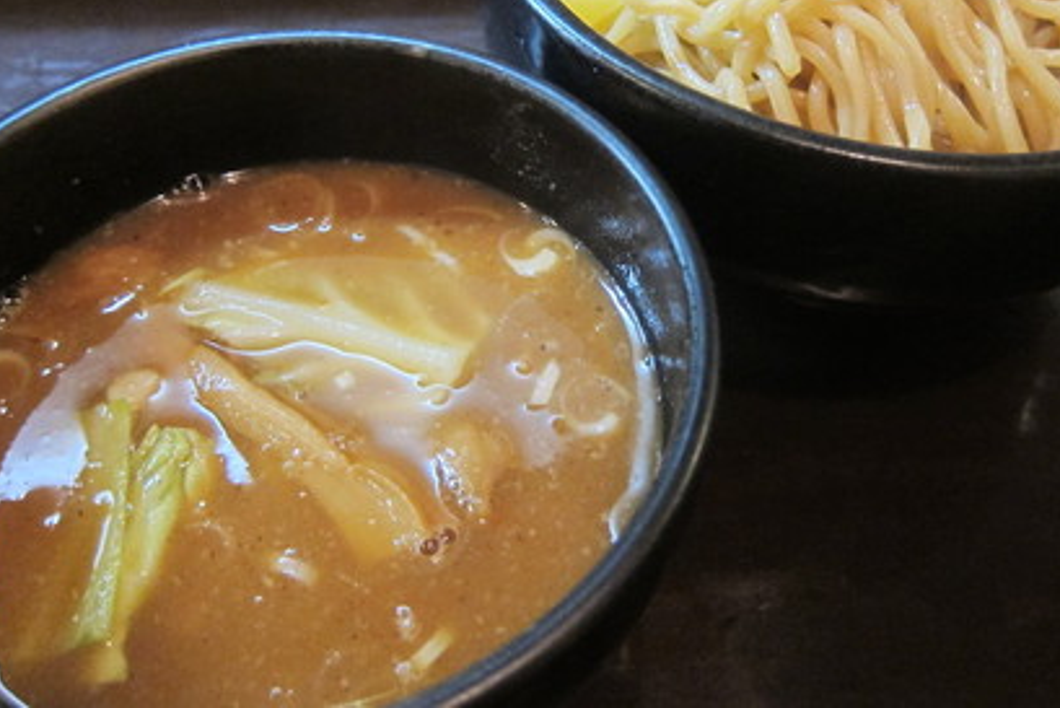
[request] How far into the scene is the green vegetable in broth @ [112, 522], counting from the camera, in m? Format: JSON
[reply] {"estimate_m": 0.343}
